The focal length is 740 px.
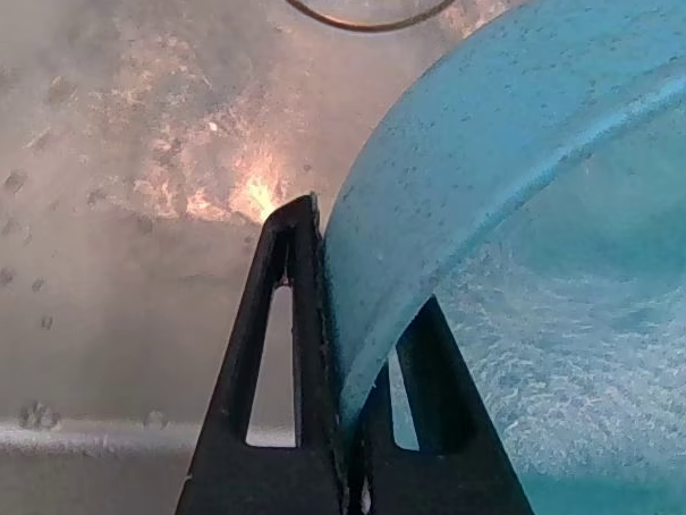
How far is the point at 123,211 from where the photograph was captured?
1.058 feet

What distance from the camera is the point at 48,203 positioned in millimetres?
312

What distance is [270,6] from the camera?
1.018 feet

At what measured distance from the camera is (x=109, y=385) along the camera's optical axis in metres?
0.347

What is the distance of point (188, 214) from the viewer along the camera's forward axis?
0.332 m

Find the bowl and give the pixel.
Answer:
[657, 293]

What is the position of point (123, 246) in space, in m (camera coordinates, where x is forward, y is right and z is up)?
(0.328, -0.100, 0.005)

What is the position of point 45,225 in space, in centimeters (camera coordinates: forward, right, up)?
(31.5, -13.2, 1.4)

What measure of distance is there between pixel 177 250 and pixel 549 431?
0.658ft

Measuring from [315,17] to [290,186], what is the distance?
75mm

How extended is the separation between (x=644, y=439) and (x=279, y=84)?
0.207 m

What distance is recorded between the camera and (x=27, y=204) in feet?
1.014

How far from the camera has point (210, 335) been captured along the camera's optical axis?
1.167 feet

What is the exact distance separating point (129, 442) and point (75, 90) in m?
0.169

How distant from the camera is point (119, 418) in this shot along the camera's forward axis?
352 millimetres
